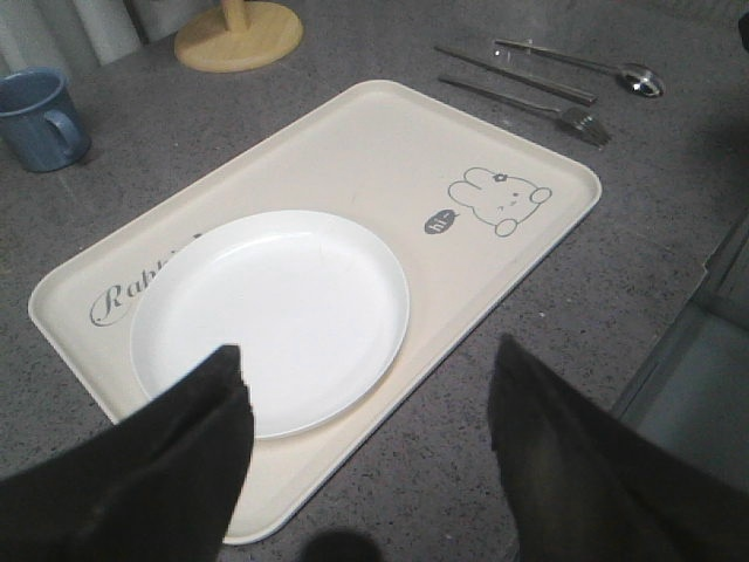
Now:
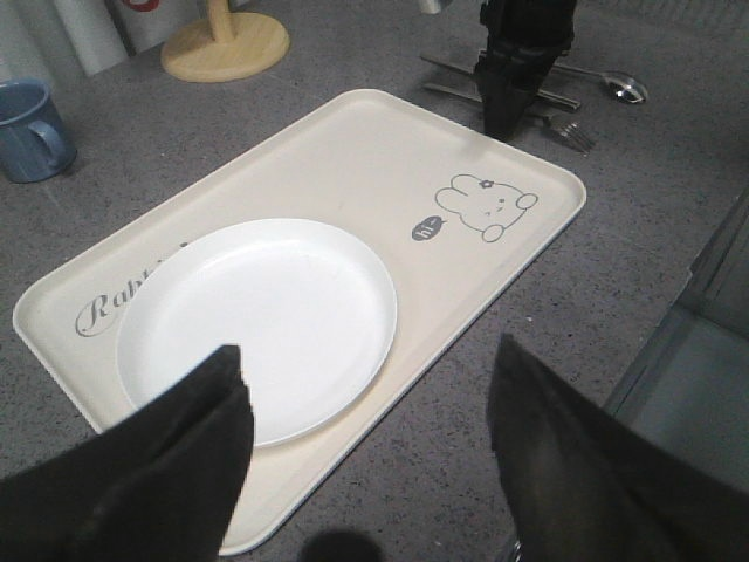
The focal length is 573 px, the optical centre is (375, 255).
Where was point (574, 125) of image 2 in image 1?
[589, 119]
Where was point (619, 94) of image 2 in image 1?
[636, 87]
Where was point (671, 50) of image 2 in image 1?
[689, 43]
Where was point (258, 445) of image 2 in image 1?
[267, 438]
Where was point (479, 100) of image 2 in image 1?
[493, 91]
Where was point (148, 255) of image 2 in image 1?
[161, 246]
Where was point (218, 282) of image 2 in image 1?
[231, 274]
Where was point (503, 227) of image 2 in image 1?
[517, 222]
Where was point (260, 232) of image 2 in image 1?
[273, 224]
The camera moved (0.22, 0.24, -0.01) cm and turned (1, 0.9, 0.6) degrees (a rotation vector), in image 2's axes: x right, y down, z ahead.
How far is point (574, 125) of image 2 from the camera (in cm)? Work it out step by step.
In image 1: (589, 119)
Lens distortion: small
Without the rotation = (589, 119) rotated by (-1, -0.9, -0.6) degrees = (577, 128)
Disparity in x = 577 - 574 = 3 px, too small to triangulate
Depth ≈ 51.7 cm
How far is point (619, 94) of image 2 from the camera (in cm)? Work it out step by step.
In image 1: (636, 87)
Lens distortion: small
Without the rotation = (636, 87) rotated by (-1, -0.9, -0.6) degrees = (622, 96)
Disparity in x = 622 - 619 = 3 px, too small to triangulate
Depth ≈ 55.1 cm
